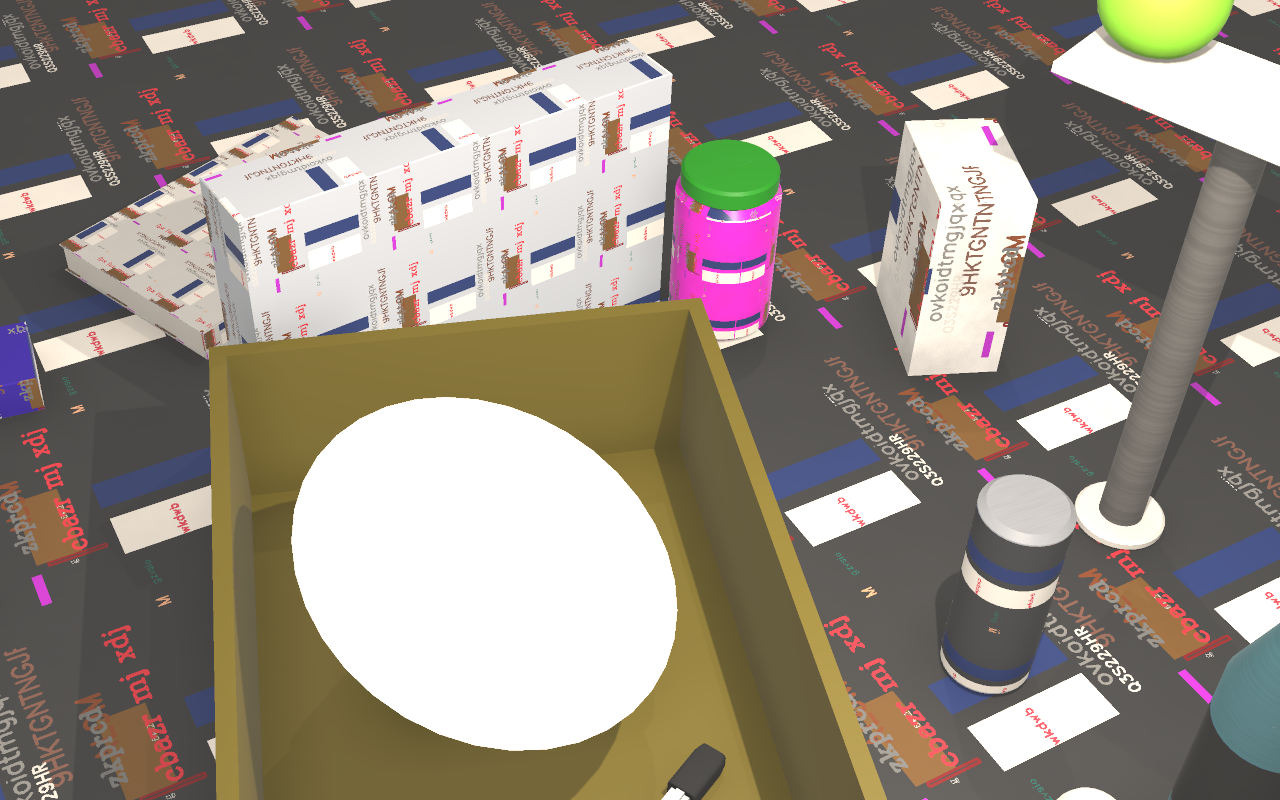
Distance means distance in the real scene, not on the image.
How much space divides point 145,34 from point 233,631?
32.61 inches

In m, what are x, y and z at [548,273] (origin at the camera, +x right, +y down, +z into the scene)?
(-0.062, -0.086, 1.102)

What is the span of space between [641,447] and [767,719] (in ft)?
0.754

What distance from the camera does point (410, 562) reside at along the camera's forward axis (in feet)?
2.745

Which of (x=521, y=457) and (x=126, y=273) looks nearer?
(x=521, y=457)

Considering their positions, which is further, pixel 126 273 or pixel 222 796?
pixel 126 273

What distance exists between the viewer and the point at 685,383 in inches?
41.04

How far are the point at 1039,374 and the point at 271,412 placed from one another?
53.6 cm

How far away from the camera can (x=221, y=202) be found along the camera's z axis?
938mm

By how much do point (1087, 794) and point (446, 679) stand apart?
0.338m

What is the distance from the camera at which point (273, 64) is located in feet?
4.697

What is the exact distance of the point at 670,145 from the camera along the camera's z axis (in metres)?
1.359

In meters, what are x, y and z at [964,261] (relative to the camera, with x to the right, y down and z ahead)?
(0.217, -0.092, 1.086)

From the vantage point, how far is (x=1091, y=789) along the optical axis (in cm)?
85.3

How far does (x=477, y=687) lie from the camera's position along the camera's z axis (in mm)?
806

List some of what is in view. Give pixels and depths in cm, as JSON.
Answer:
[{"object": "plate", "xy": [484, 573], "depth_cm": 85.2}, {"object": "can", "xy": [1006, 582], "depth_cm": 87.7}]

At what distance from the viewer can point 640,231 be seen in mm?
1133

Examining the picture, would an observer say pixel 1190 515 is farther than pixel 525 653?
Yes
